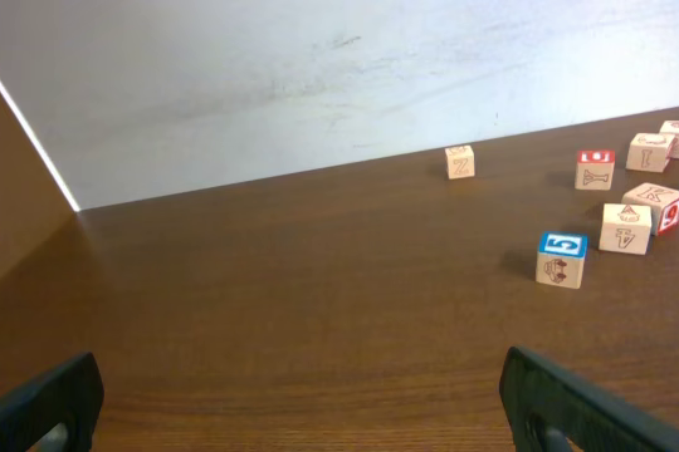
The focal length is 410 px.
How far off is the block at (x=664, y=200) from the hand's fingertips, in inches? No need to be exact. ~15 inches
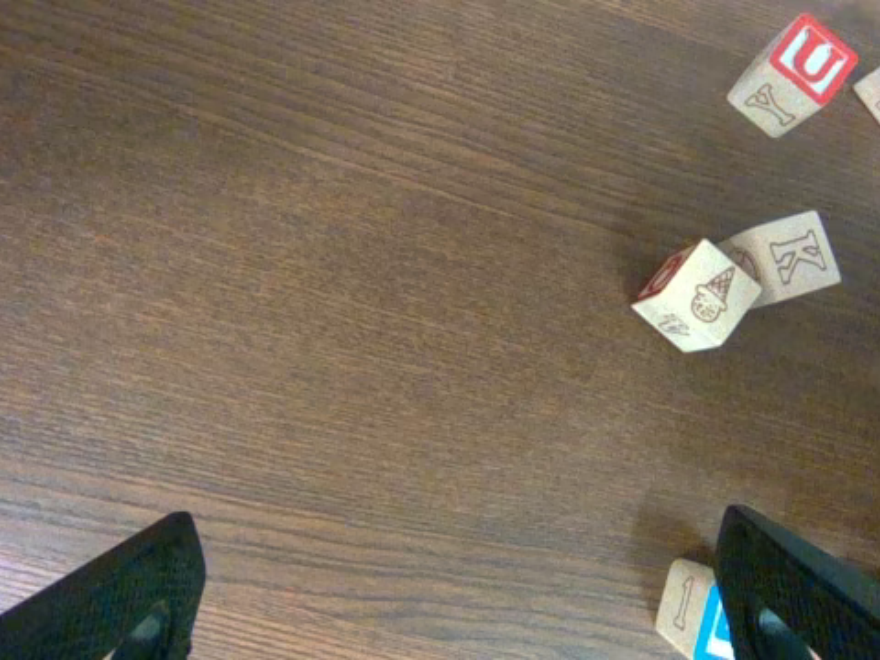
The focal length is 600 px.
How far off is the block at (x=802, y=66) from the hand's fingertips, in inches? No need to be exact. ~10 inches
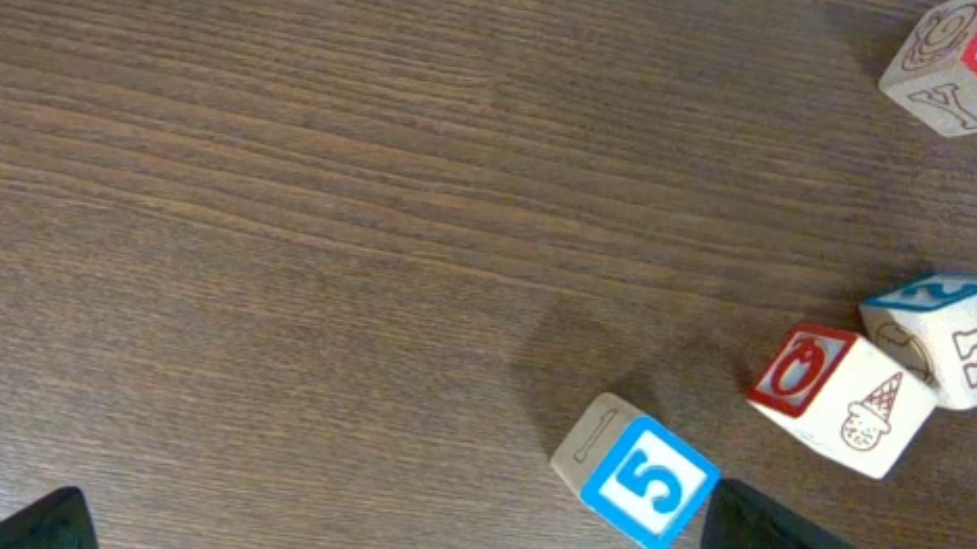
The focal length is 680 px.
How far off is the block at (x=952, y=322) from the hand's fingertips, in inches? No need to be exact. ~7 inches
